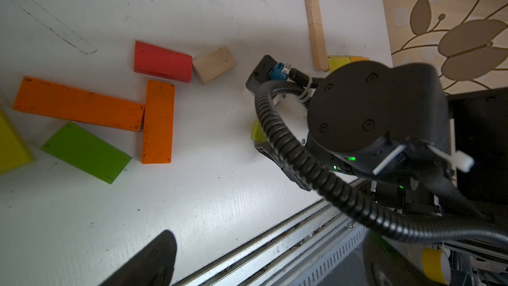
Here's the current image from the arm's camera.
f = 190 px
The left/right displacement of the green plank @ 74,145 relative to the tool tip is 18.0 cm to the left.
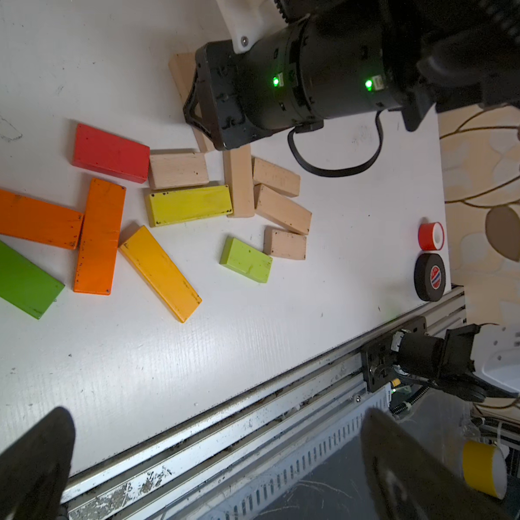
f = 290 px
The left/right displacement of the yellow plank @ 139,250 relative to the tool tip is 6.8 cm to the left.
